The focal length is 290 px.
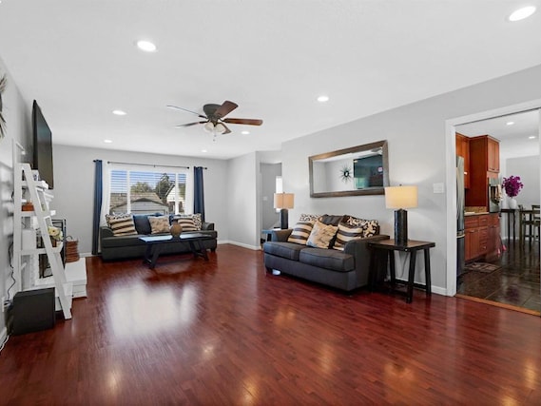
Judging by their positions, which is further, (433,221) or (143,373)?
(433,221)

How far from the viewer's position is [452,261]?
336 centimetres

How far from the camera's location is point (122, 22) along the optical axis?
6.84 feet

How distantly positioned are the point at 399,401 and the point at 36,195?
11.2ft

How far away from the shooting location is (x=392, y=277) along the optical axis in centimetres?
373

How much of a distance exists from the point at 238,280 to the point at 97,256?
401cm

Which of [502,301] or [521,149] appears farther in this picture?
[521,149]

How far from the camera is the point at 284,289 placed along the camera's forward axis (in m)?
3.79

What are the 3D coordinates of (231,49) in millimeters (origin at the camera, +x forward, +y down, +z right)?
(2445, -1283, -323)

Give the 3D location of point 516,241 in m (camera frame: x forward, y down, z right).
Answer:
(7.08, 0.99, 6.23)

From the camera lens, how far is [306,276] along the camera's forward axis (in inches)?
154

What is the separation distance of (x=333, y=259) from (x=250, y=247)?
4.07 metres

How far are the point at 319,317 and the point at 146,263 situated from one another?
3.92m

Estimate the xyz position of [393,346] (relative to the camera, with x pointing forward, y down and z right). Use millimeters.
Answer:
(2220, 1118, 958)

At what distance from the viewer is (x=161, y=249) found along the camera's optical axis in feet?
19.6

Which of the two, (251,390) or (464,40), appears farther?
(464,40)

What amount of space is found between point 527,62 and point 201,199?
6.79m

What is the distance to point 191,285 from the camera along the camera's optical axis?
4045mm

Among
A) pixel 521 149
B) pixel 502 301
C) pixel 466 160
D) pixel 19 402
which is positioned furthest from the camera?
pixel 521 149

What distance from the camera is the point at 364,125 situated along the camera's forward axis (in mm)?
4327

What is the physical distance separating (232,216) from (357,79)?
580 cm

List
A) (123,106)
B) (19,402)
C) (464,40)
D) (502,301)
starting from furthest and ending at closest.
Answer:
1. (123,106)
2. (502,301)
3. (464,40)
4. (19,402)

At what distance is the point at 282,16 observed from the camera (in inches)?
78.6
